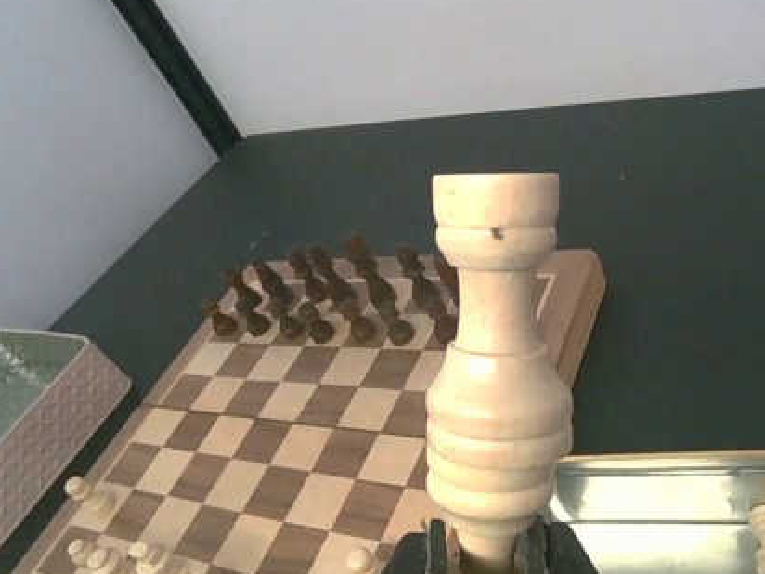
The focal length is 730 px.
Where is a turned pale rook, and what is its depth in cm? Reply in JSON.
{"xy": [500, 405], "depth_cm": 7.8}
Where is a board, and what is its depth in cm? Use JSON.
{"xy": [270, 457], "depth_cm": 40.3}
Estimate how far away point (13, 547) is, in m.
0.473
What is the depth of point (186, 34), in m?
0.815
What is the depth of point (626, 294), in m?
0.426
